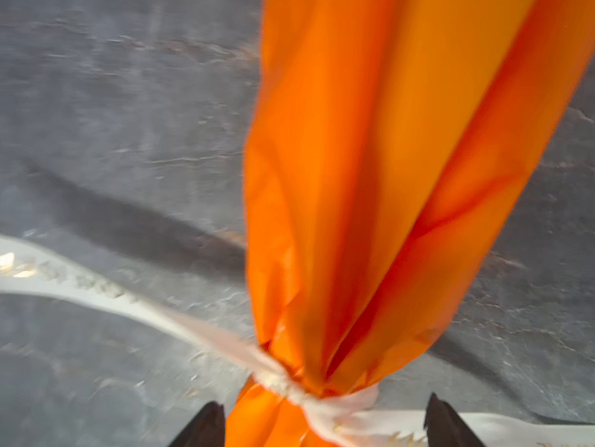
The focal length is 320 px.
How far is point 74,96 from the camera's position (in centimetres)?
21.2

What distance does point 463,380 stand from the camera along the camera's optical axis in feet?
0.537

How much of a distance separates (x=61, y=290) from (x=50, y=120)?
98 millimetres

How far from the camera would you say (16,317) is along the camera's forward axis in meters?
0.216

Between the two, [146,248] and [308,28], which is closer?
[308,28]

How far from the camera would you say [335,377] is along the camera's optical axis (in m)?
0.119

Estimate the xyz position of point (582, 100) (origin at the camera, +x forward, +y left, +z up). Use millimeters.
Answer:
(157, -149, 60)

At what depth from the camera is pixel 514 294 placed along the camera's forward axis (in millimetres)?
160

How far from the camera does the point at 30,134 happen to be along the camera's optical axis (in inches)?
8.54

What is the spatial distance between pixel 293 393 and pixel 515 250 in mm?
132

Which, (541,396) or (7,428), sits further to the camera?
(7,428)

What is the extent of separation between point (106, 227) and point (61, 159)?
0.049 metres

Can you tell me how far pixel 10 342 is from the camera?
0.710ft

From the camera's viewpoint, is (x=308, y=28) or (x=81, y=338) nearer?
(x=308, y=28)

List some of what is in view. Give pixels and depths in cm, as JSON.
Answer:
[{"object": "knot", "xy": [303, 399], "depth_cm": 12.5}]

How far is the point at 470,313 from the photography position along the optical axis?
0.164m

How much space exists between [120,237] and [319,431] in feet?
0.512

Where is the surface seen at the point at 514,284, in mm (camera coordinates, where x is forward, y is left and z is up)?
(160, -116, -30)
